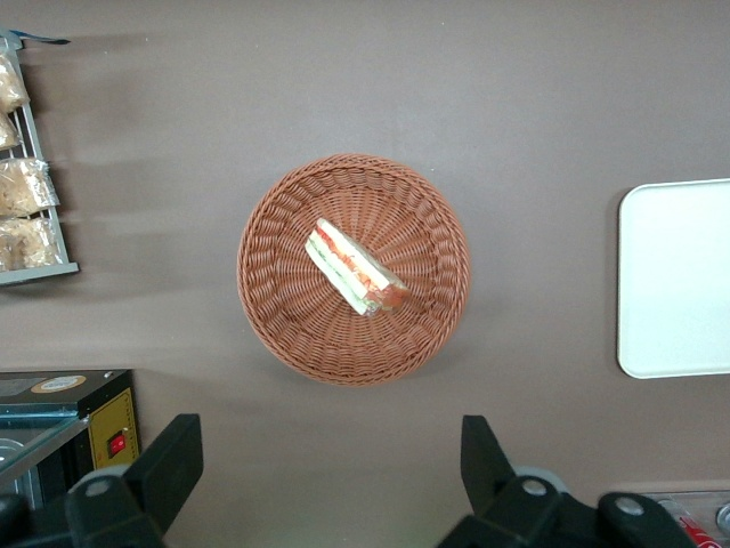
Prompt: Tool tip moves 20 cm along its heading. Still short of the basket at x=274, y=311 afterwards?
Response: yes

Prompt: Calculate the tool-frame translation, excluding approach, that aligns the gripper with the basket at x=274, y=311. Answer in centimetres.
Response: left by 11.1 cm, then down by 6.1 cm

